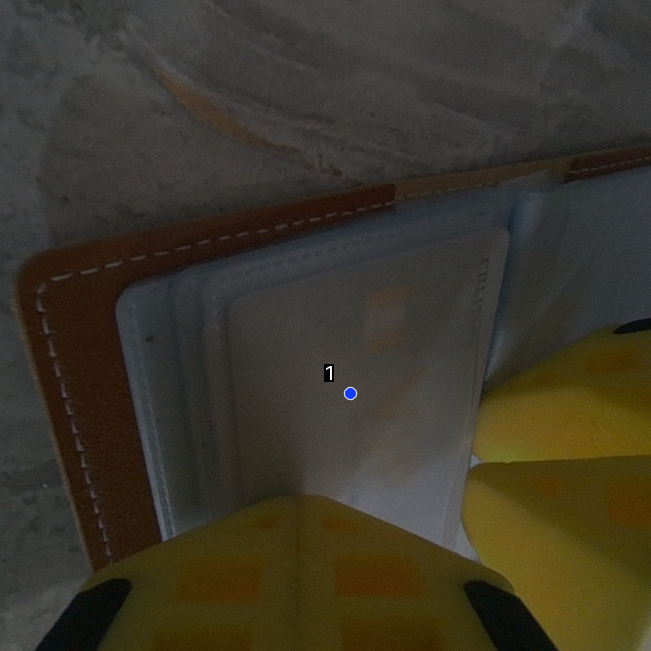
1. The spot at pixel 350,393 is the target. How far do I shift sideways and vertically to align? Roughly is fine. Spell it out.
Right nine millimetres and up twenty-two millimetres.
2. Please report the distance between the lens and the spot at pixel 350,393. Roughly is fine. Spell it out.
Ninety millimetres.
